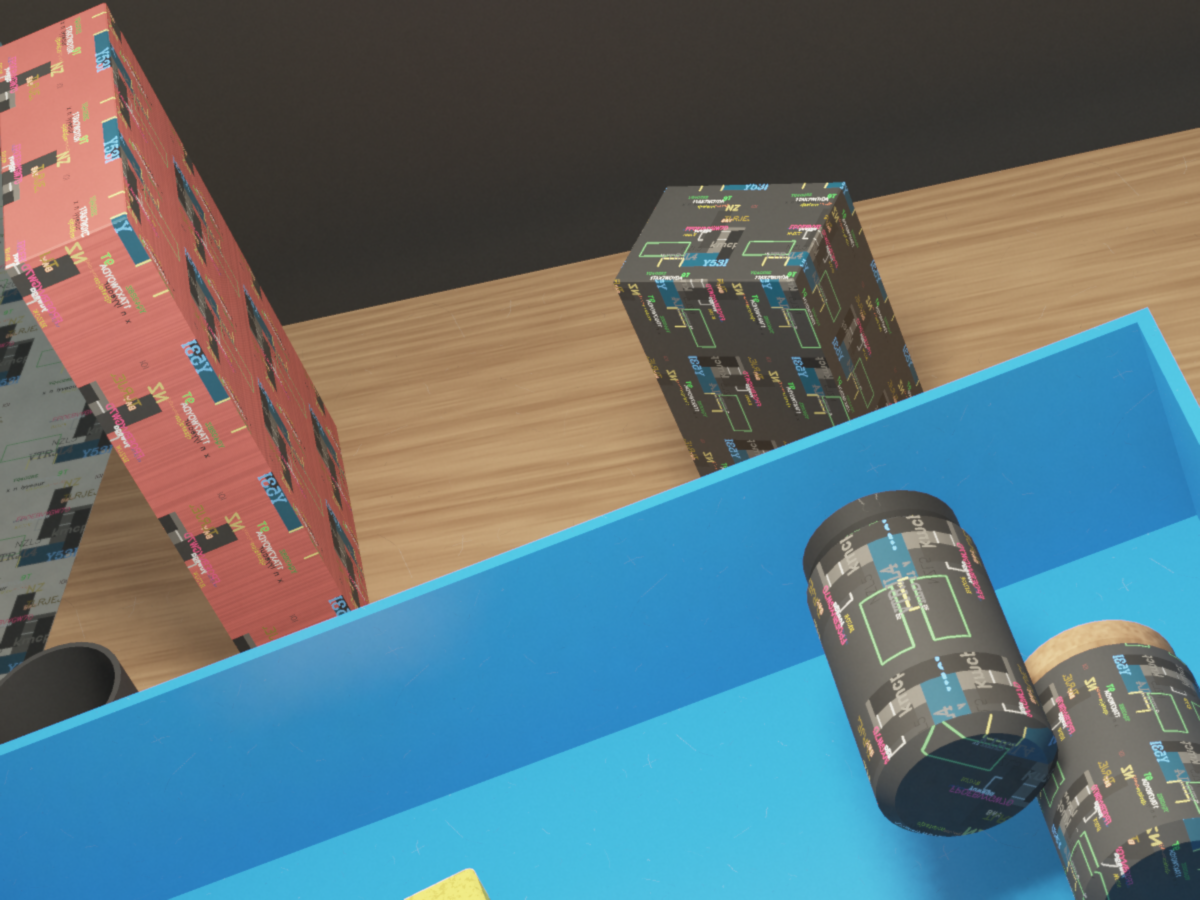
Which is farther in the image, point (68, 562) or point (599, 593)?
point (68, 562)

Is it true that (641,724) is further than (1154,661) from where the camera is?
Yes

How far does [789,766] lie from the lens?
131.8cm

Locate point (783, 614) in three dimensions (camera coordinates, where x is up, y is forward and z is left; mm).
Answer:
(-74, 1344, -83)

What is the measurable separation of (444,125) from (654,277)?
1.209ft

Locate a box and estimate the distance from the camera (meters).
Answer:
[171,334], 1.336 meters

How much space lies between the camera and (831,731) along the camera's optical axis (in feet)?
4.35

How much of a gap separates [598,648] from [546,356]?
304 millimetres

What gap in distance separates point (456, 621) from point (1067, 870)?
305 mm

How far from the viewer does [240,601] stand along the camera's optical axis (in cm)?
143.2

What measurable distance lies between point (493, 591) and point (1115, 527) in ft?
0.92

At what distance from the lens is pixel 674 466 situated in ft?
4.93

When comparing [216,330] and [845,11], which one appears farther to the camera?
[845,11]

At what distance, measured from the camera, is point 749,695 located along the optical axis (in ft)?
4.46

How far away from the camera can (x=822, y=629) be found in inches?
47.74

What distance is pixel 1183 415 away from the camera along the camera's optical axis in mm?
1226

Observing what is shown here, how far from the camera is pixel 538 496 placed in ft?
5.00

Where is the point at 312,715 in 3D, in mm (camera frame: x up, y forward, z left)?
(-119, 1339, 129)
